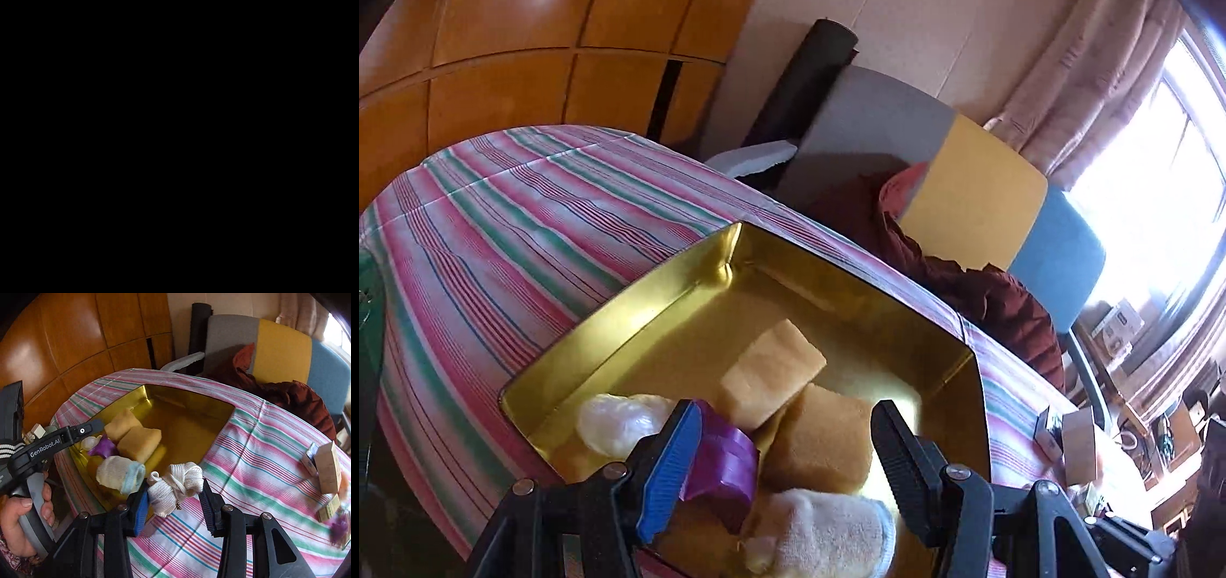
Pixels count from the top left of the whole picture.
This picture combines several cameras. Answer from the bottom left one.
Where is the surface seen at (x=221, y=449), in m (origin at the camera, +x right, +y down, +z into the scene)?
(0.087, 0.006, 0.239)

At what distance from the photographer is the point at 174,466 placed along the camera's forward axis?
0.364 feet

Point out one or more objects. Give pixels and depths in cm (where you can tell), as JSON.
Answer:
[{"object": "chair", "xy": [283, 347]}, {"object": "dark red garment", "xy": [291, 396]}, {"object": "gold tin", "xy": [190, 407], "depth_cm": 31.9}, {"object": "blurred purple pouch", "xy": [339, 527]}, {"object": "blue cuff", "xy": [131, 476], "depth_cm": 17.7}]

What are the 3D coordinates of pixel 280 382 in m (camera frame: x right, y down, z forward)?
(0.630, -0.375, 0.549)

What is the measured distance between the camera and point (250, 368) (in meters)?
0.665

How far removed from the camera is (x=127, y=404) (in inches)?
13.87

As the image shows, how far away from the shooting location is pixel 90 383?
0.648 m

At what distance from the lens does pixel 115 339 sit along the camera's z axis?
677 mm

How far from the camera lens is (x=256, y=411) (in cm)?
30.3

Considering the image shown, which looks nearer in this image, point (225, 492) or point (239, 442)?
point (225, 492)

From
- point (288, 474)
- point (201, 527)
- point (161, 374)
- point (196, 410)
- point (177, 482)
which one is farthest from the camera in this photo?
point (161, 374)

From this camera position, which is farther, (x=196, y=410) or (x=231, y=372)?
(x=231, y=372)

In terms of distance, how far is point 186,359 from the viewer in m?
0.712

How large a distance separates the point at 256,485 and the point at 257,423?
6.24 inches

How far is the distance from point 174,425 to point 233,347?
0.813 m

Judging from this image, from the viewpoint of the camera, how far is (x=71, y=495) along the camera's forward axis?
205 millimetres

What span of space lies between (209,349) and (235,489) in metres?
0.983

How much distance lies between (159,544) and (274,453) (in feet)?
0.859
